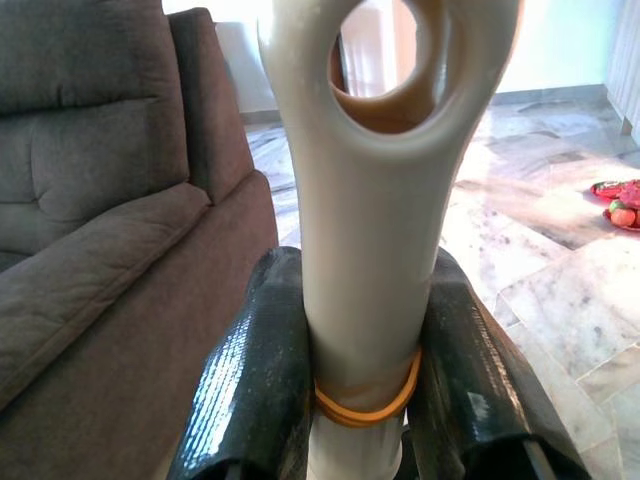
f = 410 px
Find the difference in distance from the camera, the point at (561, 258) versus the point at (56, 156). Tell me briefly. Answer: 0.426 m behind.
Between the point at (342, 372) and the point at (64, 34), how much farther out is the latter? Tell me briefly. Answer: My estimate is 0.693 m.
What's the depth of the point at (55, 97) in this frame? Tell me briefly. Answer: I'd say 0.815 m.
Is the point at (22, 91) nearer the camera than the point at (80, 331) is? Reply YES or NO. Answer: NO
